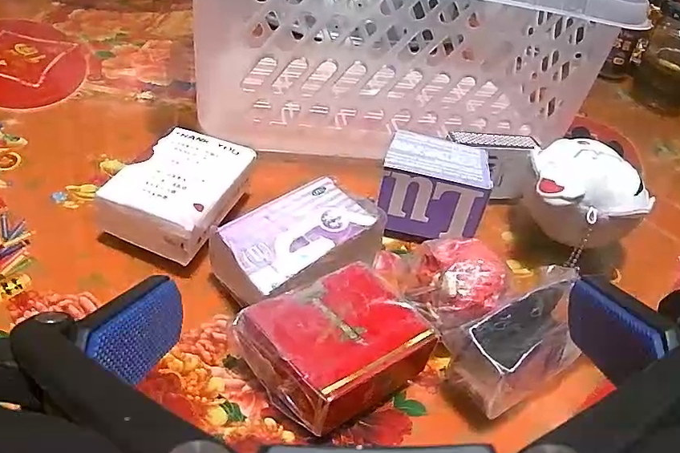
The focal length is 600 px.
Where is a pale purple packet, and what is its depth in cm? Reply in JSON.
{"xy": [294, 237], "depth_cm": 23.9}
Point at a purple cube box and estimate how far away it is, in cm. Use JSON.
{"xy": [438, 187], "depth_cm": 28.9}
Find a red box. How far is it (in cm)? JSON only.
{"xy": [338, 341], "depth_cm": 20.3}
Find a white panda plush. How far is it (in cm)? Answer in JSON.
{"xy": [587, 193], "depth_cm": 28.5}
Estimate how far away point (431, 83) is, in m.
0.333
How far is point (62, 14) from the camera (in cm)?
47.5
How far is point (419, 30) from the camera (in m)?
0.310
